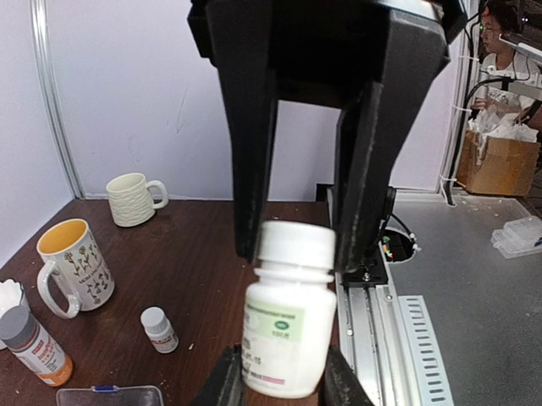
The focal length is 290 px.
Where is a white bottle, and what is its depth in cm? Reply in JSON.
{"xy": [290, 306], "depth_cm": 7.4}
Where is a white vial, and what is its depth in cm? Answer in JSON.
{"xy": [158, 329], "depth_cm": 28.6}
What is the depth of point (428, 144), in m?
0.582
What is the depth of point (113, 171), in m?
0.694
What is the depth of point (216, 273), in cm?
43.6
